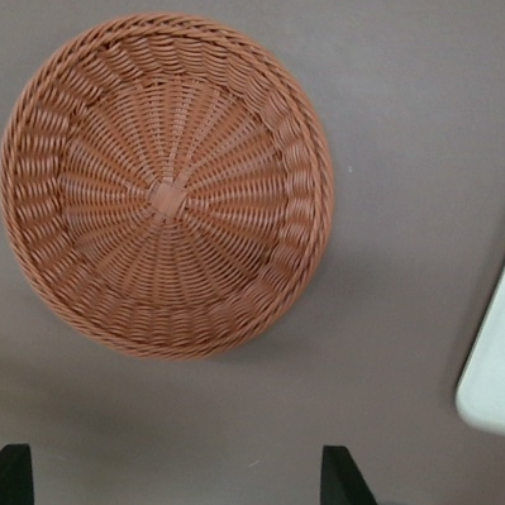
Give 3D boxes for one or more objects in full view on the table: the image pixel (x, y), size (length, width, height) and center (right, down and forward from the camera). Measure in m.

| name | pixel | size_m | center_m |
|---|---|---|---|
| brown wicker basket | [166, 184] | [0.281, 0.281, 0.059] | [-0.077, -0.051, 0.450] |

